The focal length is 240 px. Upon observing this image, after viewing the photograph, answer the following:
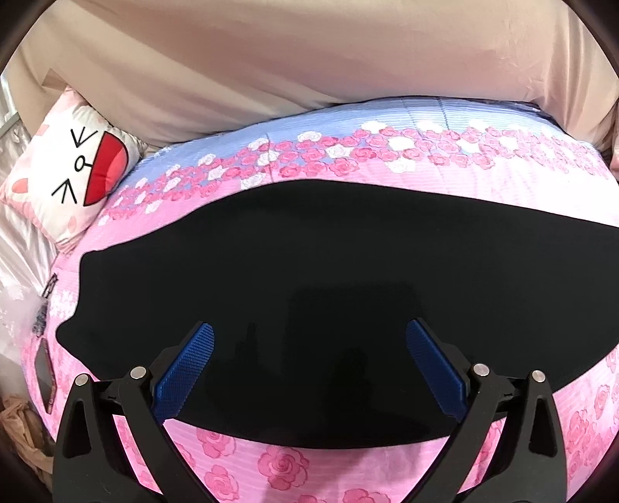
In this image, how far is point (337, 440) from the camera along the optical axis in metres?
0.112

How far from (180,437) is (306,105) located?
491mm

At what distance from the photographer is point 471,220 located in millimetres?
180

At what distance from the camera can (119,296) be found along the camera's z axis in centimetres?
21.7

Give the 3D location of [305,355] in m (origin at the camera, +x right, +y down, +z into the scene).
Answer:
(-0.002, 0.070, 0.150)

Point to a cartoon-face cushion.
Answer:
[74, 170]

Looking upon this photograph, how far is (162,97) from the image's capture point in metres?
0.326

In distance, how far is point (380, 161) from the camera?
269mm

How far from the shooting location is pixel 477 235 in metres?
0.171

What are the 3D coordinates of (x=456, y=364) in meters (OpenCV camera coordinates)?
(0.054, 0.041, 0.067)

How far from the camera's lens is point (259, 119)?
403 millimetres

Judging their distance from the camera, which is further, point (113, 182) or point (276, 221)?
point (113, 182)

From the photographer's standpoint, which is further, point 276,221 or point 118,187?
point 118,187

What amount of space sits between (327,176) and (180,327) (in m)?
0.224

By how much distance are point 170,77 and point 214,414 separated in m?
0.492

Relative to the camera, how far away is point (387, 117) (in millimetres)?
328

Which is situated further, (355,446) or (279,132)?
(279,132)

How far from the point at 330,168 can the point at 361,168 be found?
0.123 feet
